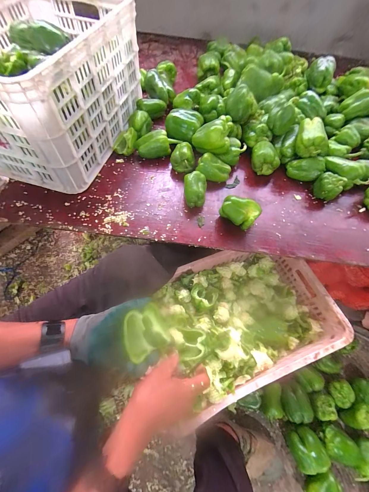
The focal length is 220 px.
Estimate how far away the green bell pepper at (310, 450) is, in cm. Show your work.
Opposite edges: (297, 426), (319, 474)
Real size ≈ 15.4 cm
Apparent size = sqrt((319 - 297)^2 + (474 - 426)^2) = 53 px
Depth = focal length * real size / apparent size = 220 * 15.4 / 53 = 63.9 cm
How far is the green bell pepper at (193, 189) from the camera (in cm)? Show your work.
Opposite edges: (195, 170), (194, 207)
Real size ≈ 10.4 cm
Apparent size = sqrt((195 - 194)^2 + (207 - 170)^2) = 37 px
Depth = focal length * real size / apparent size = 220 * 10.4 / 37 = 61.8 cm
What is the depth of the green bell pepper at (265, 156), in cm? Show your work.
Opposite edges: (265, 140), (265, 176)
Real size ≈ 11.0 cm
Apparent size = 176 - 140 = 36 px
Depth = focal length * real size / apparent size = 220 * 11.0 / 36 = 67.2 cm
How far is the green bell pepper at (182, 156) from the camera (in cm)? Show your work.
Opposite edges: (185, 142), (185, 174)
Real size ≈ 9.8 cm
Apparent size = 174 - 142 = 32 px
Depth = focal length * real size / apparent size = 220 * 9.8 / 32 = 67.4 cm
